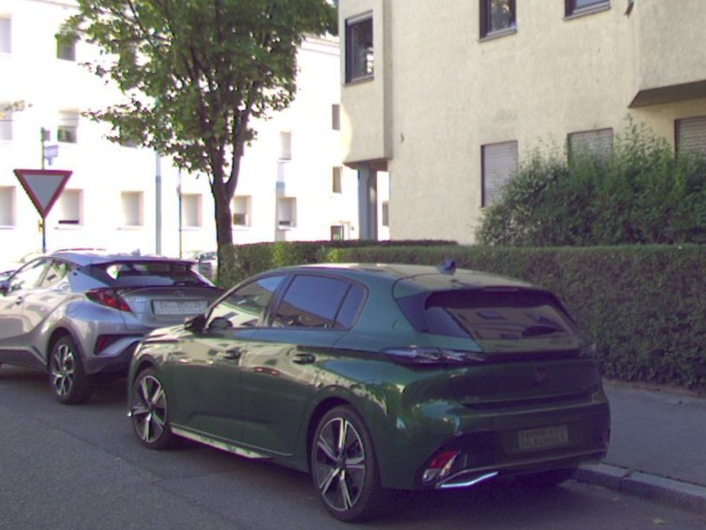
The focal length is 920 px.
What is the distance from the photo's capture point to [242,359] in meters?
6.09

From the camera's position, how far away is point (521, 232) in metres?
12.0

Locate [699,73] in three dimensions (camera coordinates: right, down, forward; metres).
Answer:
(4.07, -2.18, 10.37)

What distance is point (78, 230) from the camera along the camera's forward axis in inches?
1460

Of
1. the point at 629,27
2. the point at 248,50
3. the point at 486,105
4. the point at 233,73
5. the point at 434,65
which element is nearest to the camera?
the point at 629,27

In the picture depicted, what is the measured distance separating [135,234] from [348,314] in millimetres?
34055

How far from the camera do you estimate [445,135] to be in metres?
15.7

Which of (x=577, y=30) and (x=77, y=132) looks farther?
(x=77, y=132)

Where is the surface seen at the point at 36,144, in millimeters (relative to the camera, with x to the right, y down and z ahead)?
(-11676, -4401, 35627)

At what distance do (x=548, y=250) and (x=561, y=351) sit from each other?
4815 millimetres

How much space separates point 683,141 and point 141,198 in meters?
29.7

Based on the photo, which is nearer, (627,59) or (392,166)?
(627,59)

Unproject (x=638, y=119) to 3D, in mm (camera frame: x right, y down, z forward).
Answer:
(3951, -1946, 12365)

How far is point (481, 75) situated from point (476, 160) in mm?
1360

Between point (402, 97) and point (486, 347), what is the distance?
12.3m

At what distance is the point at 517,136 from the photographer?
14.3 m

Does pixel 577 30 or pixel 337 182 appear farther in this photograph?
pixel 337 182

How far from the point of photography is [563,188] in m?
11.5

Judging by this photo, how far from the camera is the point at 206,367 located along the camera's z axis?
6.61 metres

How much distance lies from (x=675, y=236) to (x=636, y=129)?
4.26 ft

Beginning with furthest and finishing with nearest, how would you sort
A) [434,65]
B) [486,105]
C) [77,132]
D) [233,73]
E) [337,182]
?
[337,182]
[77,132]
[233,73]
[434,65]
[486,105]

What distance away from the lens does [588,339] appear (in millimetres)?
5515

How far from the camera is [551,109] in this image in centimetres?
1367
